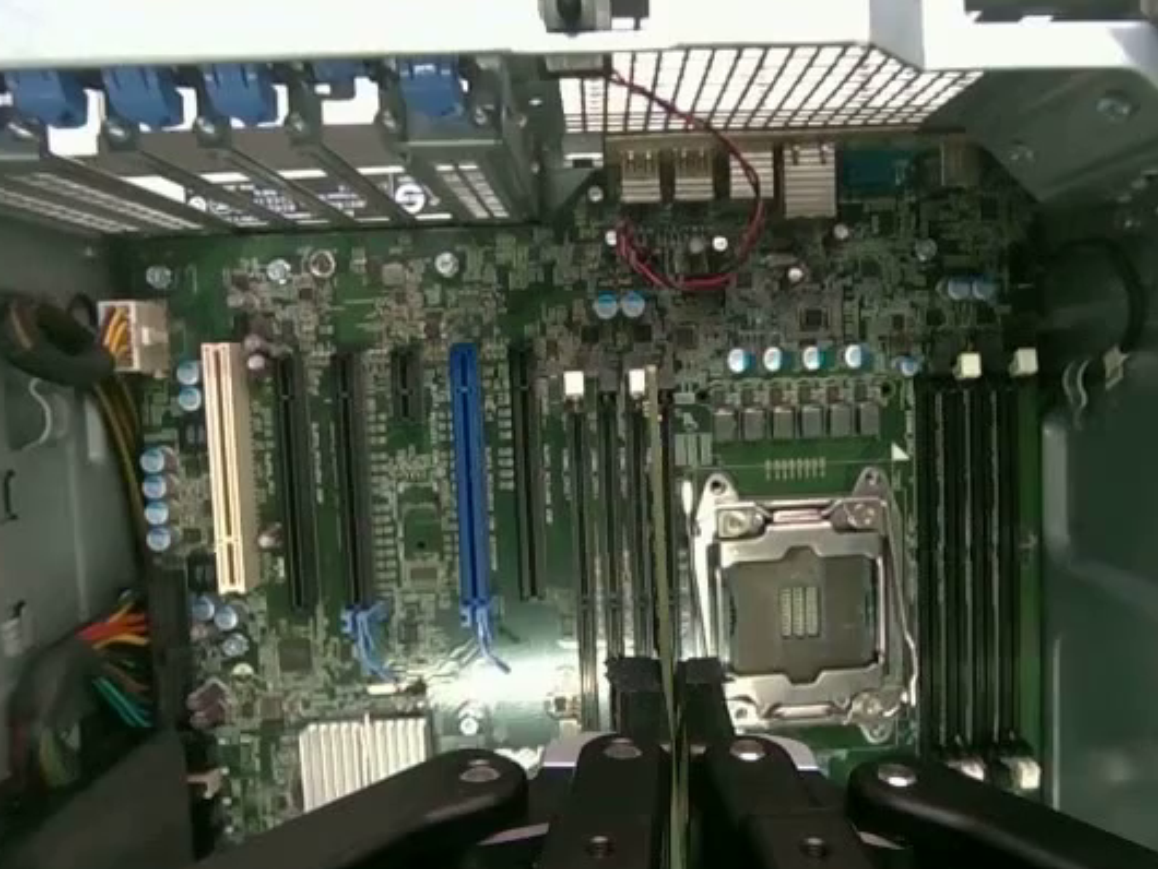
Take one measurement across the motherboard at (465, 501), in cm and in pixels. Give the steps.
Real size ≈ 31.7 cm
Edge pixels: (150, 542), (1035, 428)
Apparent size = √((1035 - 150)² + (542 - 428)²) = 892 px
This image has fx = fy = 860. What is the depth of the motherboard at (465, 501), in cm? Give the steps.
Depth = focal length × real size / apparent size = 860 × 31.7 / 892 = 30.6 cm
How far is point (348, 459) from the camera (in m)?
0.30
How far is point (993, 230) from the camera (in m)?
0.31
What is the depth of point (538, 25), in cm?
15.4
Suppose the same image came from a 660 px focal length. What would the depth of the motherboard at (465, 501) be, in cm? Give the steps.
Depth = focal length × real size / apparent size = 660 × 31.7 / 892 = 23.5 cm
